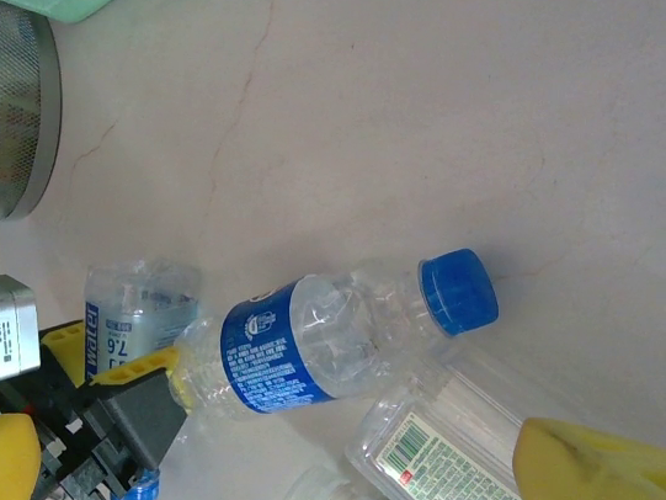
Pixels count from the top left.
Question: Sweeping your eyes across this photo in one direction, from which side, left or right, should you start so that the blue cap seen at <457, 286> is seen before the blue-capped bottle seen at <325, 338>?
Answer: Right

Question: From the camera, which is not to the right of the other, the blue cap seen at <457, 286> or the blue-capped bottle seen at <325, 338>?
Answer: The blue-capped bottle

